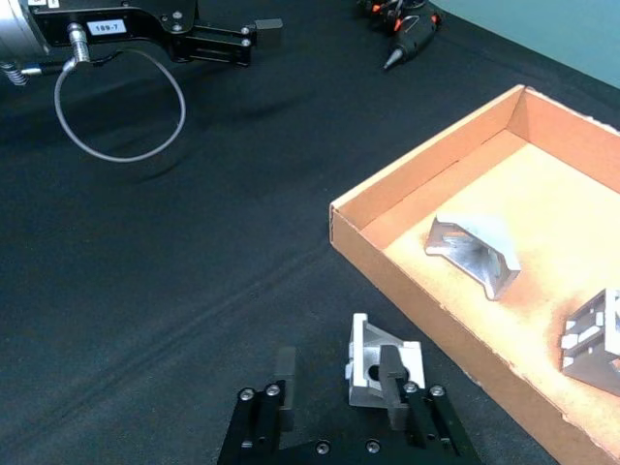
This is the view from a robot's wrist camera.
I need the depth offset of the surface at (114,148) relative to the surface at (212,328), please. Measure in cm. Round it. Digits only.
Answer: 10
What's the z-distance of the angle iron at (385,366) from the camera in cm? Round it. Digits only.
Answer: 15
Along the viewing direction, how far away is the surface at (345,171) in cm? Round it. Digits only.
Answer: 30
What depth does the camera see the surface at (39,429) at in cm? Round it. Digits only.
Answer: 19
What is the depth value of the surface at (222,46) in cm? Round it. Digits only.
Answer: 25
